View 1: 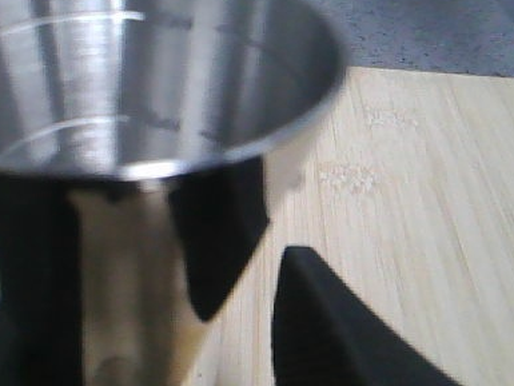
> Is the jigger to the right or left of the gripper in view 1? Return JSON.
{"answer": "left"}
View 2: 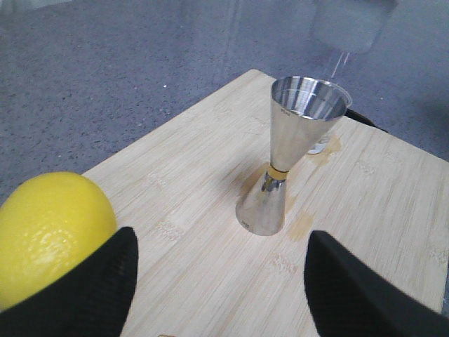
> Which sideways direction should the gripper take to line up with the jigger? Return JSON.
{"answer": "right"}
